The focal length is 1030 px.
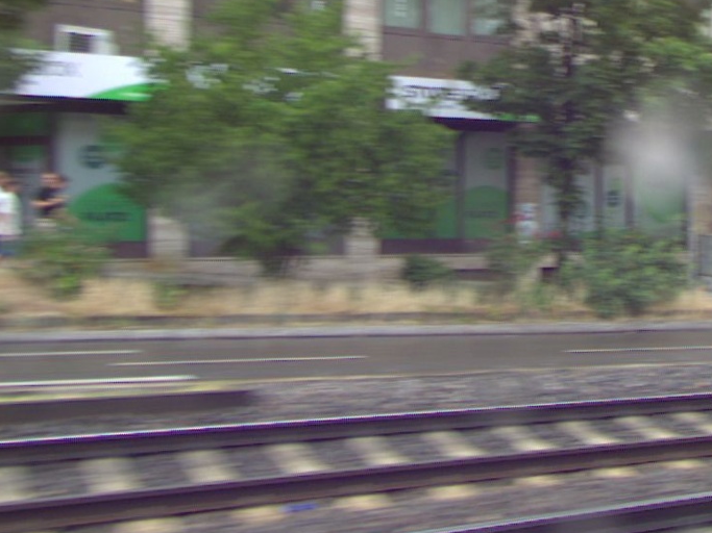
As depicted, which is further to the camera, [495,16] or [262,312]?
[495,16]

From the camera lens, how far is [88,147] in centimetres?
2012

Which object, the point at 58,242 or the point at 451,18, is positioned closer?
the point at 58,242

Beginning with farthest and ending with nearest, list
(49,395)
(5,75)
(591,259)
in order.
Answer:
(5,75)
(591,259)
(49,395)

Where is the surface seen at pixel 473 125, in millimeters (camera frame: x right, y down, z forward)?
(2686, -3059, 22885)

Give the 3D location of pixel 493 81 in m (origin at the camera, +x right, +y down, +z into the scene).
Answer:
(2.58, -3.30, 18.90)

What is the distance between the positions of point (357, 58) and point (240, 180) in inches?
96.6

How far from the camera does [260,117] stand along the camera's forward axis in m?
15.2

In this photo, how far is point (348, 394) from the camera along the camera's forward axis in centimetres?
834

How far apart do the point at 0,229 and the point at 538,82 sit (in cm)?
937

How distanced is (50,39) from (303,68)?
12.5ft

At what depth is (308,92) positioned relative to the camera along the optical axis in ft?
49.8

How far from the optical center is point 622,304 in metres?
17.7

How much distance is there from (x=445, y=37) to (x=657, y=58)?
6183 mm

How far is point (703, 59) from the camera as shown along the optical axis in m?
17.2

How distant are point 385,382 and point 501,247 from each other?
969 centimetres

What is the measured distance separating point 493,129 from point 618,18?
6.05 m

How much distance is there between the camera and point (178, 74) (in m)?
14.3

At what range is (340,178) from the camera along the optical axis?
17.5 meters

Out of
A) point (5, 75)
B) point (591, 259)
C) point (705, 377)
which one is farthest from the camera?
point (5, 75)

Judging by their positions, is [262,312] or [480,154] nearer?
[262,312]

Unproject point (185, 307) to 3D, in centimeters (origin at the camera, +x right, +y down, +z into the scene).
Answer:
(-236, 55, 1498)

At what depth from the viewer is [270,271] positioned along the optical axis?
16076 mm
